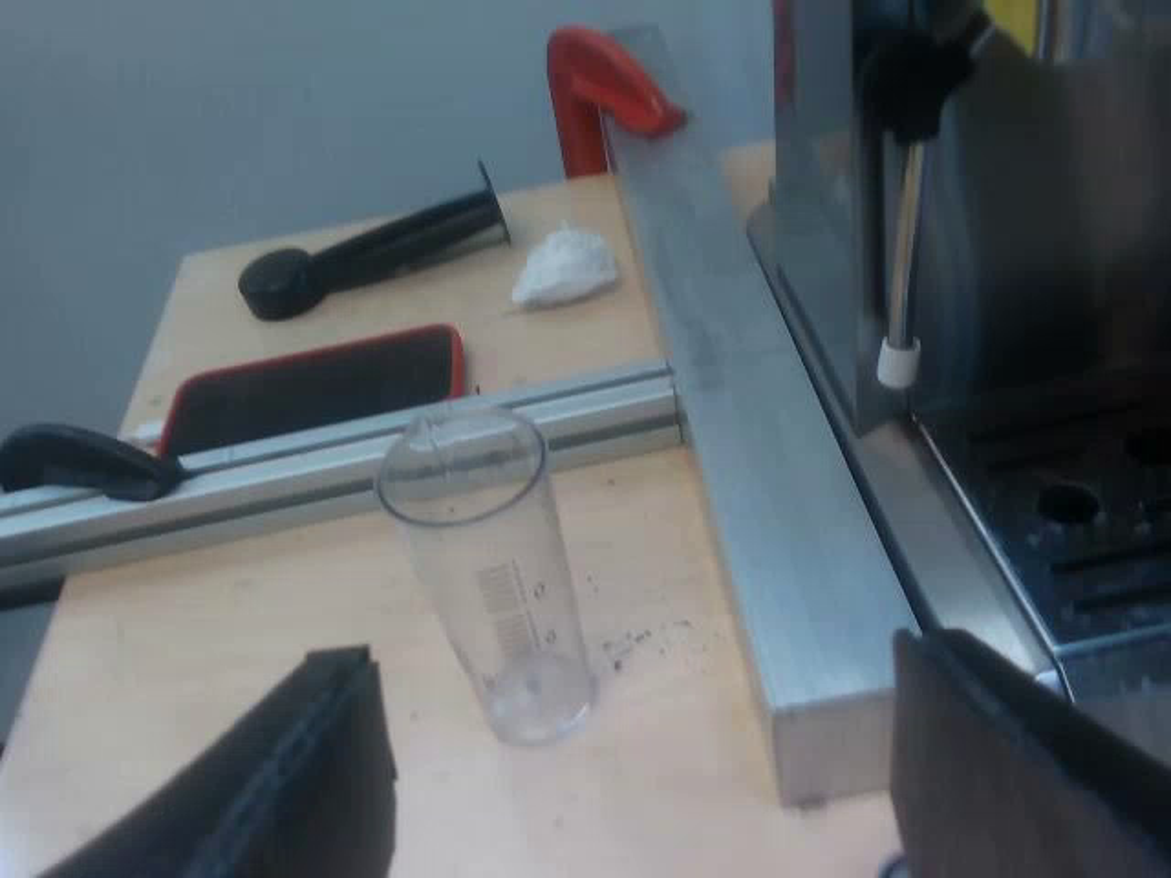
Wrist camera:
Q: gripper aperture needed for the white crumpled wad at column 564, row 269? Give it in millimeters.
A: 53 mm
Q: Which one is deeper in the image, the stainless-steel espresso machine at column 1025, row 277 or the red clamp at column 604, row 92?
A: the red clamp
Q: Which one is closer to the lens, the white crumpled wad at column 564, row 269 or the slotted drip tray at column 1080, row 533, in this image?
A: the slotted drip tray
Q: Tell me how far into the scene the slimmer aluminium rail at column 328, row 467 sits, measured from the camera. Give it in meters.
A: 0.484 m
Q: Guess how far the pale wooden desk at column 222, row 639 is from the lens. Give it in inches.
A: 18.0 in
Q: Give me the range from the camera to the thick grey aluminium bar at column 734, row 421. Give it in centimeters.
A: 42.4 cm
